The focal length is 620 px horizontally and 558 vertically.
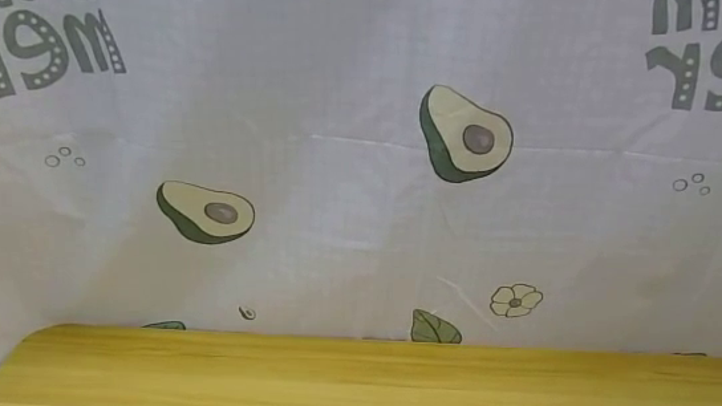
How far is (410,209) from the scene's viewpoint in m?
0.619

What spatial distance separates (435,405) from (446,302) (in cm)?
13.6

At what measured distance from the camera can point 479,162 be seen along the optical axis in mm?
590

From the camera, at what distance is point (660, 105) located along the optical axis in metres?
0.559

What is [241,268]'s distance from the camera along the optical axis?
0.683 metres

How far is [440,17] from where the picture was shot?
537 millimetres

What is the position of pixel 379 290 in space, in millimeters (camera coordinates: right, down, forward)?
(21, 109, 681)

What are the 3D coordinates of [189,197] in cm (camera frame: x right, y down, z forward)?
(-17.0, -0.4, 62.3)

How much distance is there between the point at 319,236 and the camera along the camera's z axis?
0.656 m

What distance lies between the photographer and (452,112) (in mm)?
566

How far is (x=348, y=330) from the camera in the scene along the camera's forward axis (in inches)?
28.18

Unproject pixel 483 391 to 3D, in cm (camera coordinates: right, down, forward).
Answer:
(13.1, 22.4, 63.5)

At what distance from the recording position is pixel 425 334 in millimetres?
718

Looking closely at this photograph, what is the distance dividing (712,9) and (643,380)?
1.341ft

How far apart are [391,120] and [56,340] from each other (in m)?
0.488
